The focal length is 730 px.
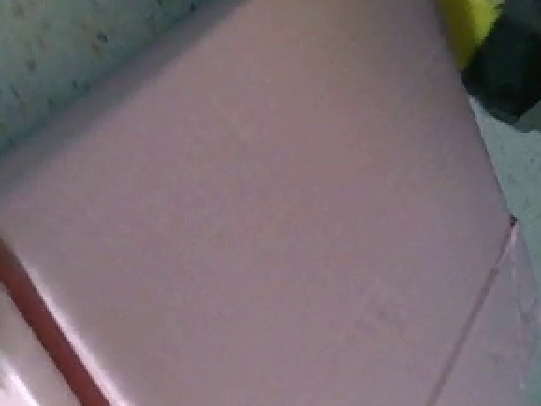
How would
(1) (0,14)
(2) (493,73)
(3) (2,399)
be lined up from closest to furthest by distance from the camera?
(3) (2,399) → (1) (0,14) → (2) (493,73)

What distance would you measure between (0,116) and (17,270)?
0.057m

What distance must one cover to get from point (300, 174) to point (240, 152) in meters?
0.017

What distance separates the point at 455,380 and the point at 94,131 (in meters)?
0.118

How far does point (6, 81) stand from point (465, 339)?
127 millimetres

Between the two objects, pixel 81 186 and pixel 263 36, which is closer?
pixel 81 186

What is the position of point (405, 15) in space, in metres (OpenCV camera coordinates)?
(0.033, -0.045, 0.187)

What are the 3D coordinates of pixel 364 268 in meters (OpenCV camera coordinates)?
(0.020, 0.014, 0.158)

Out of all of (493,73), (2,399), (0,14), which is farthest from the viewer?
(493,73)

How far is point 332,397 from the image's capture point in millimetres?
144

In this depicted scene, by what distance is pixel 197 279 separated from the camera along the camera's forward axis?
0.121 metres

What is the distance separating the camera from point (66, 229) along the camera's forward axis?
0.103 metres

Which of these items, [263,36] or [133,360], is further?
[263,36]

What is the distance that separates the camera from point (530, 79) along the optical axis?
220mm

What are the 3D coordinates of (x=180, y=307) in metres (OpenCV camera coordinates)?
(-0.015, 0.017, 0.117)

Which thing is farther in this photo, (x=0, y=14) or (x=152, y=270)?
(x=0, y=14)

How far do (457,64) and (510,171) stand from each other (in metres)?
0.173

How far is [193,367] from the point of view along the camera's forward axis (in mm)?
117

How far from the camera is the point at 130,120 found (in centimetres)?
11.6

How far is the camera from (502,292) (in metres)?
0.212

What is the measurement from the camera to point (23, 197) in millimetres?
98

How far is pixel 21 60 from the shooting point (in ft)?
0.485

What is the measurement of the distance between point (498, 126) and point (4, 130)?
11.09 inches
